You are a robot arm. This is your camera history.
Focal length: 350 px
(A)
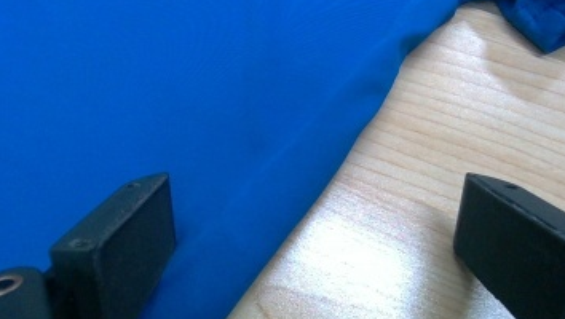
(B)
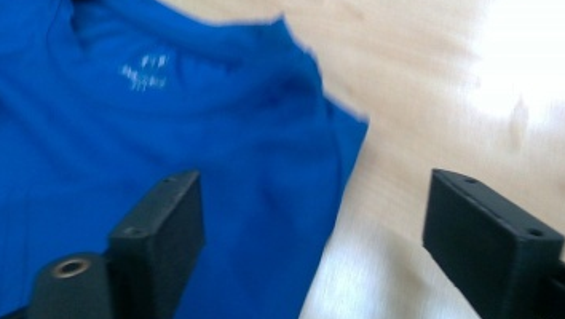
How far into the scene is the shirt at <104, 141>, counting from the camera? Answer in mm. approximately 147 millimeters
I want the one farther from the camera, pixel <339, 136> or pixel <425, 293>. pixel <339, 136>
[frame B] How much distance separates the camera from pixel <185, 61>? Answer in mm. approximately 171 millimeters
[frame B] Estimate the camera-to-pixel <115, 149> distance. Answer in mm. approximately 145 millimeters
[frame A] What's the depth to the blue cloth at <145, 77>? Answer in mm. approximately 135 millimeters
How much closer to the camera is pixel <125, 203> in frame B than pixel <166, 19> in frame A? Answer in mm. 29 millimeters
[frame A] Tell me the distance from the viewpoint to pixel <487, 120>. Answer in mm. approximately 124 millimeters
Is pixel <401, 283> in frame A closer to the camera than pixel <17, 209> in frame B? yes
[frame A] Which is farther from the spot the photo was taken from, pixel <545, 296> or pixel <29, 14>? pixel <29, 14>
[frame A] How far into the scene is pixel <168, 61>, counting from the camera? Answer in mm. approximately 139 millimeters
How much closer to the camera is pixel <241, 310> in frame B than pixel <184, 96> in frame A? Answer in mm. 21 millimeters
